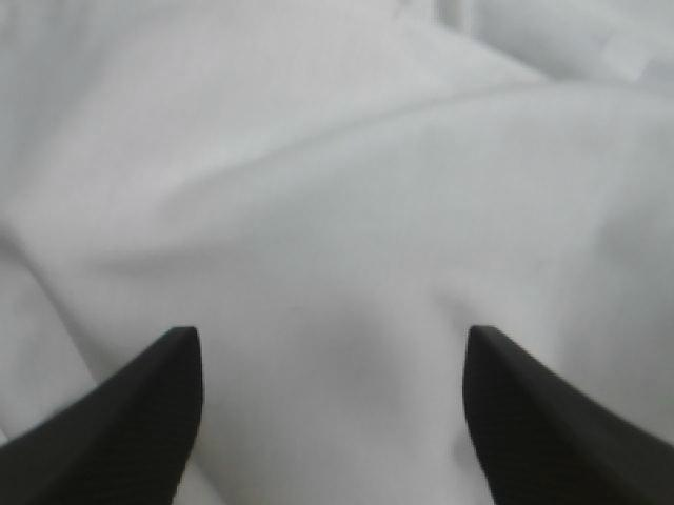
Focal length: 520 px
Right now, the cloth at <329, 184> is 63 mm from the gripper tips.
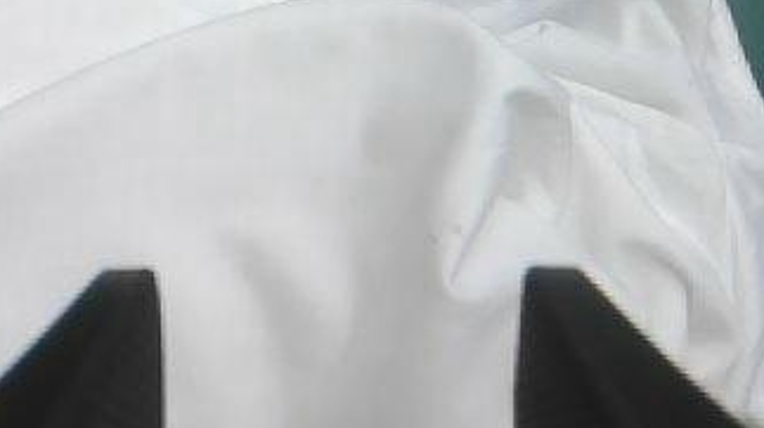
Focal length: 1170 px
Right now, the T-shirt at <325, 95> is 227 mm from the gripper tips.
